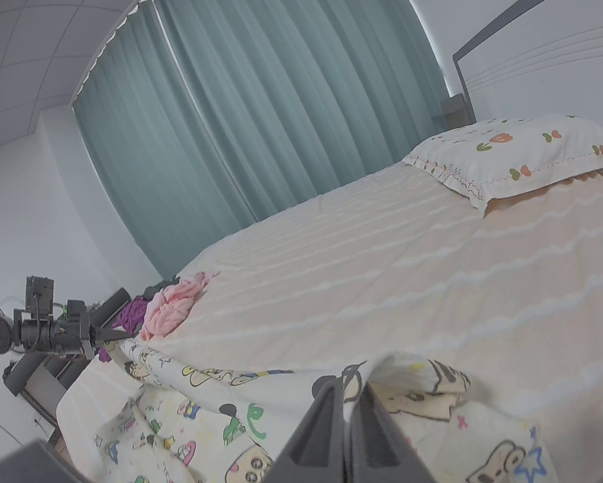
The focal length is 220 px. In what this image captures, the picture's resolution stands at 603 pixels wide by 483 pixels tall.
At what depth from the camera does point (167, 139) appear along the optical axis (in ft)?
5.569

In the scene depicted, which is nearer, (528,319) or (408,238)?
(528,319)

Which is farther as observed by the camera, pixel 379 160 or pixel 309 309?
pixel 379 160

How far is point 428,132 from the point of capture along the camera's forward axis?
50.25 inches

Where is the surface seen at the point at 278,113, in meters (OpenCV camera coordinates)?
(-0.178, -0.871, 1.443)

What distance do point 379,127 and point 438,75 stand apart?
0.528 metres

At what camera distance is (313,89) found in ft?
4.338

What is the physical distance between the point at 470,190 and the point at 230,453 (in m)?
0.509

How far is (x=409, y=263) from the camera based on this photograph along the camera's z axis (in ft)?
0.959

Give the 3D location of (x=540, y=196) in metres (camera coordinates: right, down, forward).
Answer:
(0.404, -0.092, 0.246)

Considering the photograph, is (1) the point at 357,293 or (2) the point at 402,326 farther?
(1) the point at 357,293

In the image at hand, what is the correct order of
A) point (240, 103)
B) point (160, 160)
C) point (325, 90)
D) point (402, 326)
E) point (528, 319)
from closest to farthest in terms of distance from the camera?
point (528, 319) < point (402, 326) < point (325, 90) < point (240, 103) < point (160, 160)

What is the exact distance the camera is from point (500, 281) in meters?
0.175

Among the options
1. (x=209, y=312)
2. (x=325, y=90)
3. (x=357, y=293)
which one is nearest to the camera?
(x=357, y=293)

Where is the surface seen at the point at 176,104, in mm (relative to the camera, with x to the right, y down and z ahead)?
(-1029, -1093, 1562)

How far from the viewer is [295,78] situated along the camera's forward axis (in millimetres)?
1316

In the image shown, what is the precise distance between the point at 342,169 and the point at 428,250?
4.303 ft

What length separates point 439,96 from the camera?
1135mm

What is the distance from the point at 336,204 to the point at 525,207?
66.6 cm

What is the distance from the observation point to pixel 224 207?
183.3 cm

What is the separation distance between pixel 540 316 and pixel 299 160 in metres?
1.576

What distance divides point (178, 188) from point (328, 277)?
195.4 centimetres

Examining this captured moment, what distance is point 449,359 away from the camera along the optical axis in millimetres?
144
